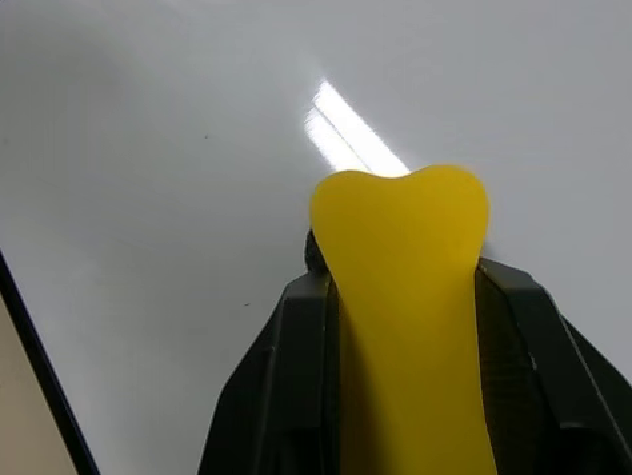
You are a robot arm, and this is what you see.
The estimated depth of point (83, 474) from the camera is 12.6 cm.
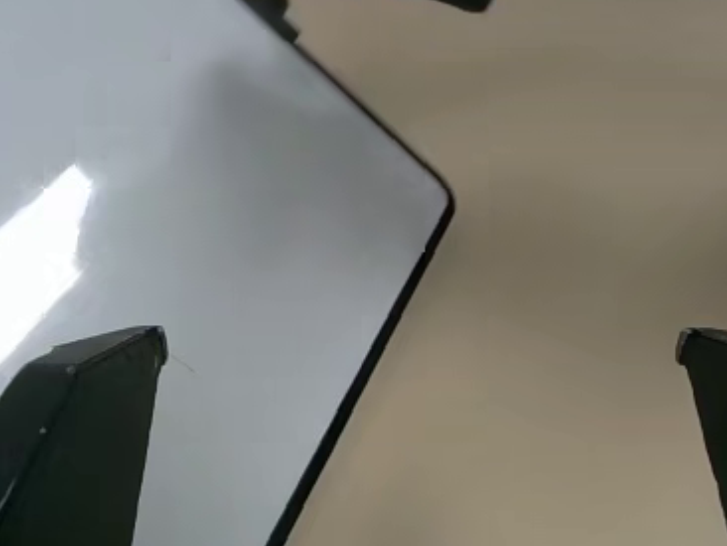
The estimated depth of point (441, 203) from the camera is 34.6 cm.
